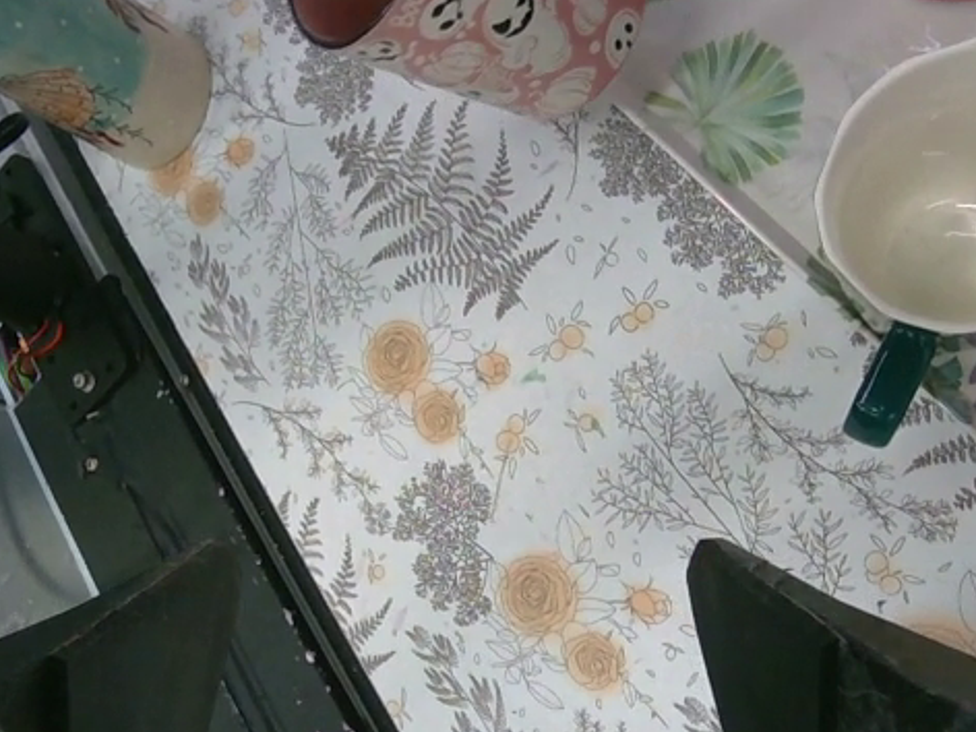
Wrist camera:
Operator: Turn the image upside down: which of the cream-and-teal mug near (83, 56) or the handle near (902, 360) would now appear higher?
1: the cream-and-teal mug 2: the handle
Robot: 2
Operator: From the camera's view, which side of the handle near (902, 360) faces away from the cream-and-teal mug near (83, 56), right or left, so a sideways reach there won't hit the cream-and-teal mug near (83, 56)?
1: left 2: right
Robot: 2
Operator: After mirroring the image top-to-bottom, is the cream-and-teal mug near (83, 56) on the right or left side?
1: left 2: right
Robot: 1
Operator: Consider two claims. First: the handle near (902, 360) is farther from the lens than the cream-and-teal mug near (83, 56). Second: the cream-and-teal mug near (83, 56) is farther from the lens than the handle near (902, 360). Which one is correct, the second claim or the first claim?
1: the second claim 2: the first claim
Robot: 1
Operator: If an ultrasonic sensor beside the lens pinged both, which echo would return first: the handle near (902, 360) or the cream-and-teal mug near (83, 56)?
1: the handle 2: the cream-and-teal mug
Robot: 1
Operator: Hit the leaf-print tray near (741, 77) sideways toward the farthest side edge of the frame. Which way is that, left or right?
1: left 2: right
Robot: 1
